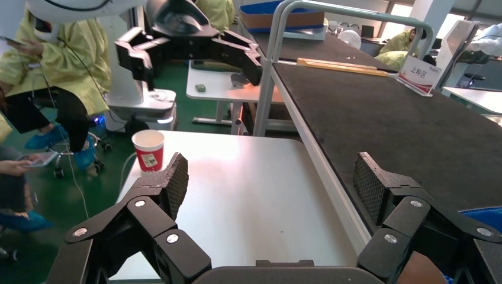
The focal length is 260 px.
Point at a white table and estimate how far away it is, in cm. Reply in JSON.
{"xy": [248, 196], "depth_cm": 72.1}
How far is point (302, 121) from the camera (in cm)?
66.3
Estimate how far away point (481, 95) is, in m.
2.217
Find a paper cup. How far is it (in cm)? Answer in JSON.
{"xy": [148, 151], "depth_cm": 66.0}
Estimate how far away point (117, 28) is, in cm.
168.5
